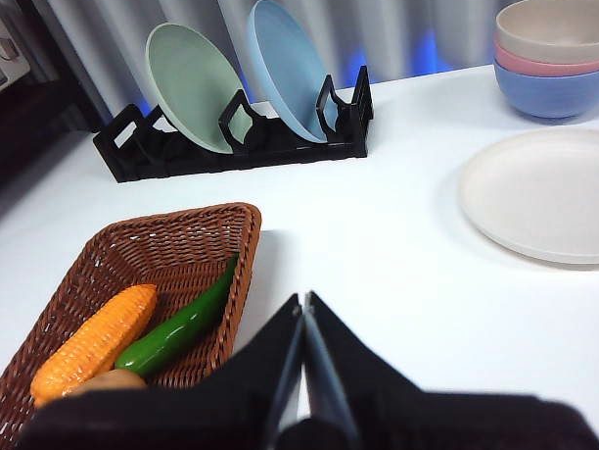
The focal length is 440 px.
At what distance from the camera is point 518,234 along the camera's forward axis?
0.416m

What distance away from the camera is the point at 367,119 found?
658mm

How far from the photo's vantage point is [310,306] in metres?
0.118

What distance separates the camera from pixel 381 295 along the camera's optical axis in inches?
16.25

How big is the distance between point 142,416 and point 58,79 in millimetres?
959

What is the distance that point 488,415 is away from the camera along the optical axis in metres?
0.055

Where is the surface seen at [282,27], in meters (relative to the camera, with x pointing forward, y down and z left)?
(0.612, -0.274, 0.024)

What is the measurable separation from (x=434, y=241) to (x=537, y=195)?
0.382 feet

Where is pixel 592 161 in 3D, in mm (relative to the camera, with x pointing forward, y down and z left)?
(462, -67, -308)

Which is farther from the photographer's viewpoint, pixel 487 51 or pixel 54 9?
pixel 54 9

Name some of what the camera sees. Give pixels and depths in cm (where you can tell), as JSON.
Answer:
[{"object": "green plate", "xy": [190, 83], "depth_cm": 64.8}, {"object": "orange corn", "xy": [96, 341], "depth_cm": 37.4}, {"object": "blue plate", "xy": [282, 68], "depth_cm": 60.0}, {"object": "tan potato", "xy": [106, 382]}, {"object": "black dish rack", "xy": [232, 141], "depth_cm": 63.2}, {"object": "dark green cucumber", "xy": [180, 328], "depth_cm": 38.3}]

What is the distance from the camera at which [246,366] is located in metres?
0.087

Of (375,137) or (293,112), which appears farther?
(375,137)

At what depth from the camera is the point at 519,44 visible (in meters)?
0.481

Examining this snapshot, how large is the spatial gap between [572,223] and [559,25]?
0.980 ft

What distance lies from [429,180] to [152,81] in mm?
363

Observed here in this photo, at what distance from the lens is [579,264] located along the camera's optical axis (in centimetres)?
38.2

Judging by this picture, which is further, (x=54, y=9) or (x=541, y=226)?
(x=54, y=9)
